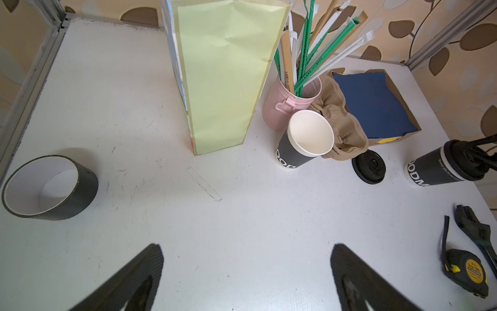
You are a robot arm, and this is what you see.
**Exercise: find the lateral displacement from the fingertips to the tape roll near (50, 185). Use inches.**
left by 12.9 inches

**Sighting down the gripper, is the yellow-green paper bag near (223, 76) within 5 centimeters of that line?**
no

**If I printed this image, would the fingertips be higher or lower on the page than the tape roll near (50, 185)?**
lower

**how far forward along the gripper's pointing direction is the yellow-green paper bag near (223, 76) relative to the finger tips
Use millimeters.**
160 millimeters

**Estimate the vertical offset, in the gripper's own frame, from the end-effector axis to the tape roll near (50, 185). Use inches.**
down by 3.3 inches

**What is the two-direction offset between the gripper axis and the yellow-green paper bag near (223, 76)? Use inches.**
left by 1.0 inches and up by 2.9 inches

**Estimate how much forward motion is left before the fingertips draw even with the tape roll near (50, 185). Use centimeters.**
18.2 centimeters

